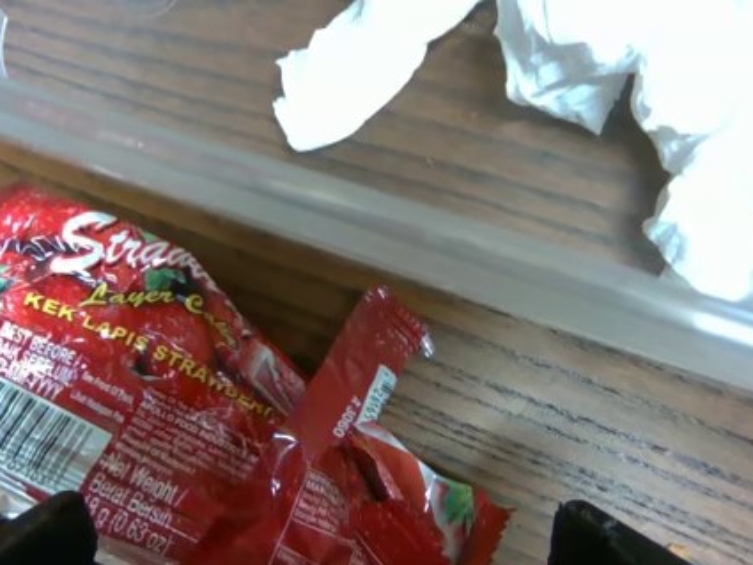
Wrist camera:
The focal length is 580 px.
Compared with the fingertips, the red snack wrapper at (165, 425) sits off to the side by 3.5 centimeters to the left.
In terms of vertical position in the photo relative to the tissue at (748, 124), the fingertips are further down.
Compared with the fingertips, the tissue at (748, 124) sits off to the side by 8.2 centimeters to the right.
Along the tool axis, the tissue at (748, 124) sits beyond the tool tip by 4.4 centimeters.
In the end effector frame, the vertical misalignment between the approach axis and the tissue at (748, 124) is 5.8 centimeters up.
